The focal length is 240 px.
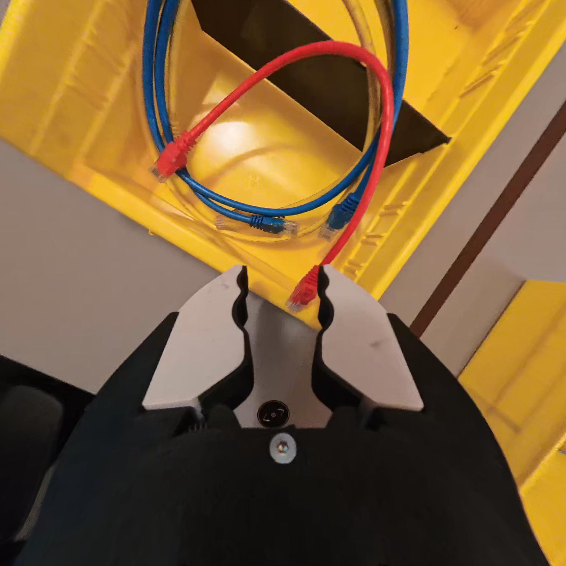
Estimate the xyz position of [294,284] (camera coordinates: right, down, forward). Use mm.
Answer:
(11, 1, 213)

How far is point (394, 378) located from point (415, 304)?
0.685 ft

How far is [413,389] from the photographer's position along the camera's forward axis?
6.5 centimetres

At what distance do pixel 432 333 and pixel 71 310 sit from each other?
14.48 inches

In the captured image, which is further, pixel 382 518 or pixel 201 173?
pixel 201 173

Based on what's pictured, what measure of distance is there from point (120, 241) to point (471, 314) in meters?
0.363

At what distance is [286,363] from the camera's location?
251 millimetres

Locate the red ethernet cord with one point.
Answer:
(387,123)

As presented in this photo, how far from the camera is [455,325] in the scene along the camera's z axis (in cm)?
25.8

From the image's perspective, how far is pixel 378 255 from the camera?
0.150 metres

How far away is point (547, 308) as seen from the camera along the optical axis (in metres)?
0.221

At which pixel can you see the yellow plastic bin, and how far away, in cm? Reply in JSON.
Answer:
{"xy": [91, 92], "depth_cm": 14.1}

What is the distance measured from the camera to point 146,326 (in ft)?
0.770

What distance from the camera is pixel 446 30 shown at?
0.646 feet

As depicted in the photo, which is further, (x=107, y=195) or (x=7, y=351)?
(x=7, y=351)

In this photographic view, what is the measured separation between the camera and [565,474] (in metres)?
0.286

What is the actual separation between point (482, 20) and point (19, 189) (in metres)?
0.407

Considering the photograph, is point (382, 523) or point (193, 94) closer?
point (382, 523)

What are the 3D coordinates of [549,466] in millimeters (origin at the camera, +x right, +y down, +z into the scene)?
(333, 229, 297)
